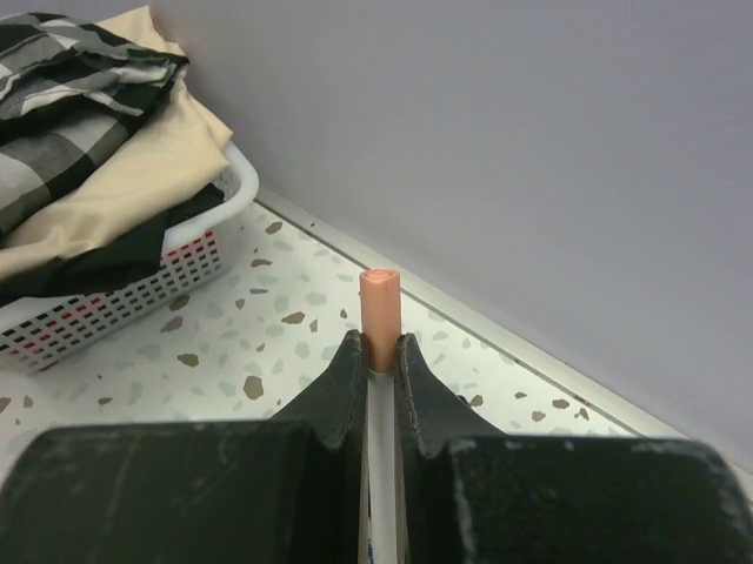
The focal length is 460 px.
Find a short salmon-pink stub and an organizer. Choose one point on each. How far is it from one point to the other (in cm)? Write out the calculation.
Short salmon-pink stub: at (380, 284), depth ≈ 13.6 cm
Organizer: at (45, 329), depth ≈ 32.6 cm
Offset in the image plane ≈ 24.3 cm
Depth offset = 32.6 - 13.6 = 19.0 cm
Distance = sqrt(offset in the image plane^2 + depth offset^2) = sqrt(24.3^2 + 19.0^2) = 30.8 cm
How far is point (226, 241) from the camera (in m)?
0.391
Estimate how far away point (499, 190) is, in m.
0.338
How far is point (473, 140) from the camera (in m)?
0.322
